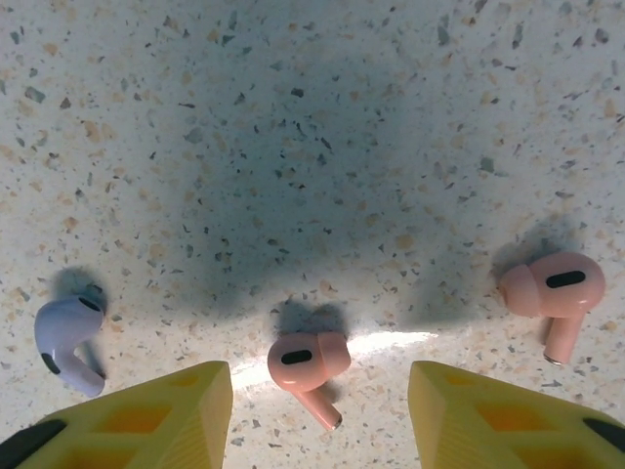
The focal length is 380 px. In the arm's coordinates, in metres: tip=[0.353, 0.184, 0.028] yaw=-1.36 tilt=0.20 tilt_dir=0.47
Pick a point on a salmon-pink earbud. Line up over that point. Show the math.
Salmon-pink earbud: pixel (303, 361)
Spot straight below the gripper: (320, 369)
Gap right in the picture ≈ -0.003 m
Gap up in the picture ≈ 0.003 m
Picture right, in the arm's axes = (cos(yaw), sin(yaw)) = (cos(-1.36), sin(-1.36)) = (0.209, -0.978)
Picture up, in the arm's axes = (-sin(yaw), cos(yaw)) = (0.978, 0.209)
Move = gap right × picture right + gap up × picture up = -0.003 × (0.209, -0.978) + 0.003 × (0.978, 0.209) = (0.002, 0.004) m
Target = tip + move = (0.353, 0.184) + (0.002, 0.004) = (0.355, 0.188) m
Distance to move = √(0.002² + 0.004²) = 0.004 m
Already lined up (within 0.02 m)? 0.004 < 0.02, so yes
